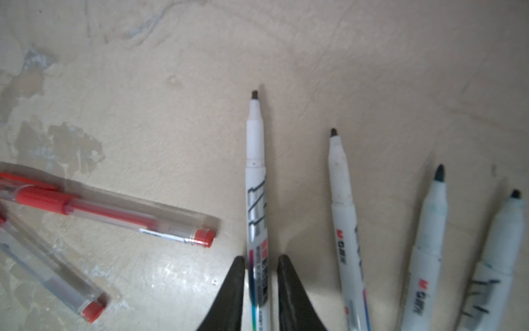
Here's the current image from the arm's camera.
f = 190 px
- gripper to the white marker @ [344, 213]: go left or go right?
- right
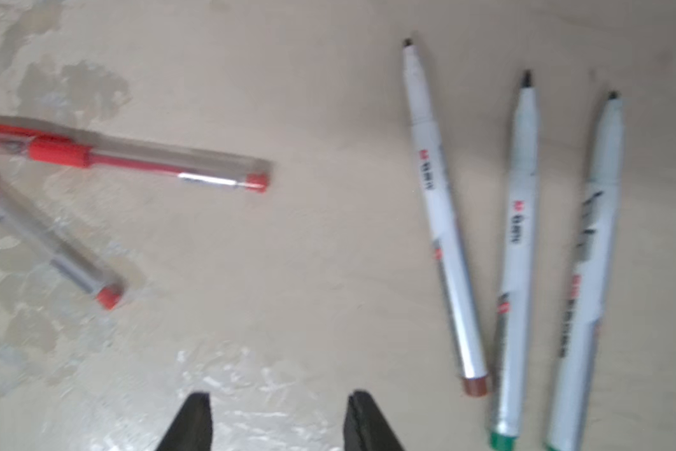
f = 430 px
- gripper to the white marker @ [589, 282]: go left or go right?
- right
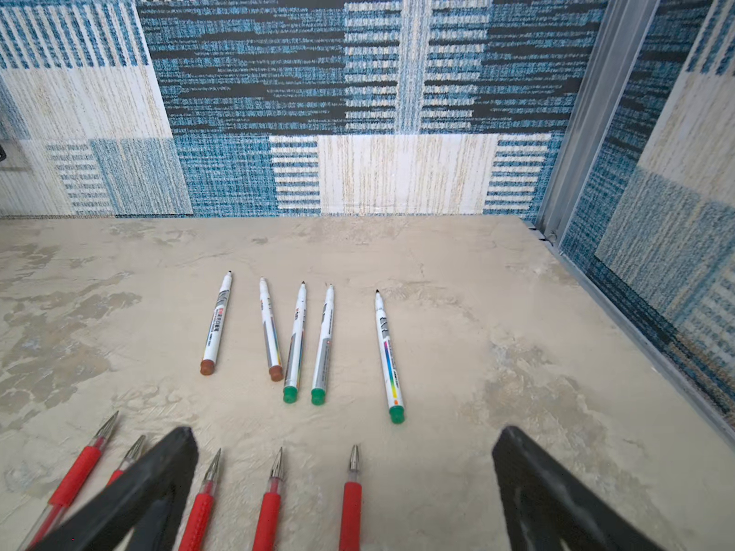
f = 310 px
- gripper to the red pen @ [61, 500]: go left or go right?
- left
